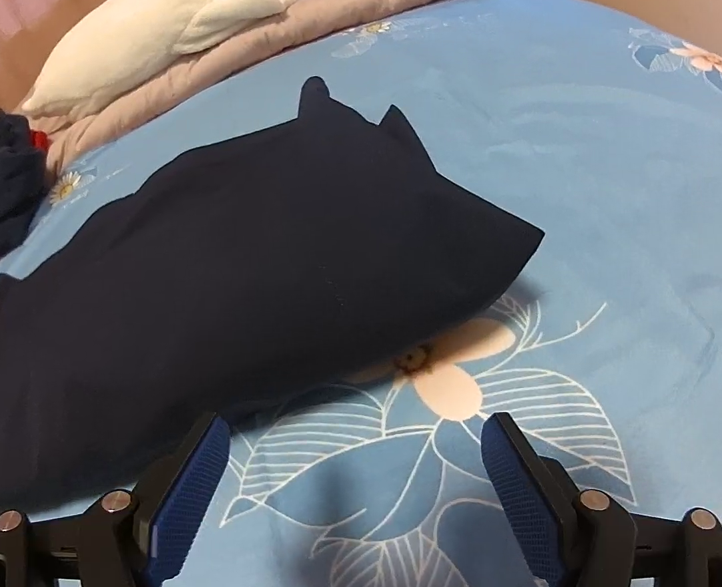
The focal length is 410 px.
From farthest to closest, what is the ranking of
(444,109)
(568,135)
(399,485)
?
(444,109) → (568,135) → (399,485)

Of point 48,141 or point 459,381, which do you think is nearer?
point 459,381

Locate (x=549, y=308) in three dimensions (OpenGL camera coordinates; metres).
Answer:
(0.095, -0.007, -0.192)

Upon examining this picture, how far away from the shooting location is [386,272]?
169 mm

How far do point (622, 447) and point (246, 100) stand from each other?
0.563m

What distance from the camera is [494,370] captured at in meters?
0.183

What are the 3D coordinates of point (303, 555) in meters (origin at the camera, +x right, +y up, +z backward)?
(-0.025, -0.114, -0.152)

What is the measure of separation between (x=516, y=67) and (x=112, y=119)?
2.156 feet

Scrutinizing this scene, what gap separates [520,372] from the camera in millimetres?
177

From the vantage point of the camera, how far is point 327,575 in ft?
0.470

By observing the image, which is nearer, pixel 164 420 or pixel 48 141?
pixel 164 420

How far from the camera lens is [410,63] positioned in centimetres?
43.1

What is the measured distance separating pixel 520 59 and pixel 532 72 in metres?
0.040

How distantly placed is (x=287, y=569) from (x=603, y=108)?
39.1 centimetres

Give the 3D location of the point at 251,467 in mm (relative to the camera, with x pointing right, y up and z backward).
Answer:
(-55, -86, -187)

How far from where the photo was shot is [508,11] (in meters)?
0.488

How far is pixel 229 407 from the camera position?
180mm

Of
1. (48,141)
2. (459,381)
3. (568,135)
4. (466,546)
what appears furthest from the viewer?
(48,141)

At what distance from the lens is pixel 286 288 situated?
0.559 ft

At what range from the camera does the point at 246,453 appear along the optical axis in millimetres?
193

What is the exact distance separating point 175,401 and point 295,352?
62 millimetres

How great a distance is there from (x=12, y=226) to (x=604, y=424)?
31.88 inches

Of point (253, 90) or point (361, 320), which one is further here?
point (253, 90)
